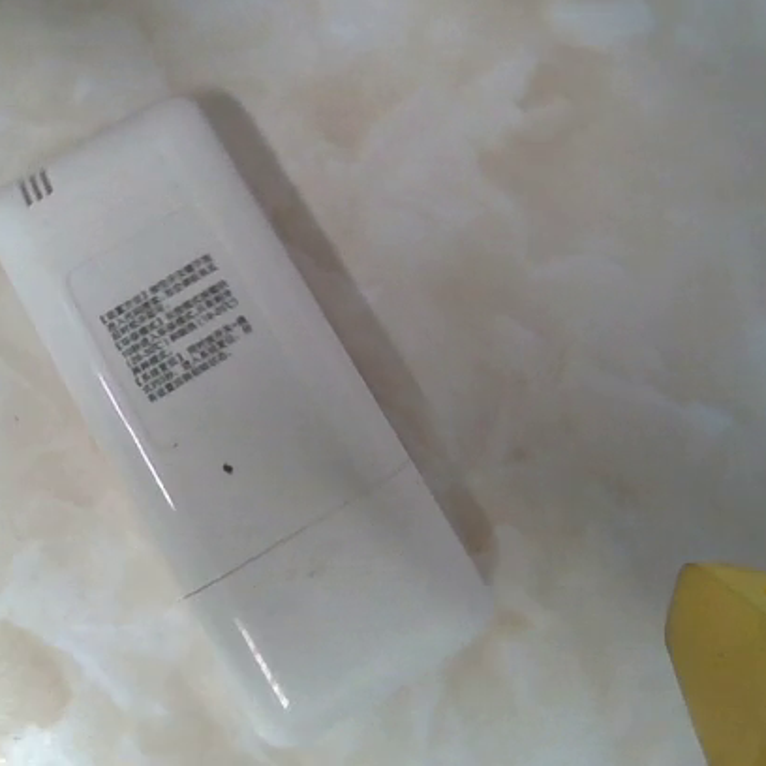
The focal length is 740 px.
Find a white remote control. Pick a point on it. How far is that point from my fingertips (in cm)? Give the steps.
Where the fingertips would meet: pixel (318, 602), depth ≈ 9.3 cm
White remote control: pixel (229, 428), depth ≈ 14.5 cm
Forward = object depth - fingertip depth = 14.5 - 9.3 = 5.2 cm
Right of the fingertips ≈ -1.7 cm
Down from the fingertips ≈ -1.5 cm
Total distance = √(forward² + right² + down²) = √(5.2² + (-1.7)² + (-1.5)²) = 5.7 cm
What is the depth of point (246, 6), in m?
0.178
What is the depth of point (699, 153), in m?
0.172
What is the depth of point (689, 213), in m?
0.170
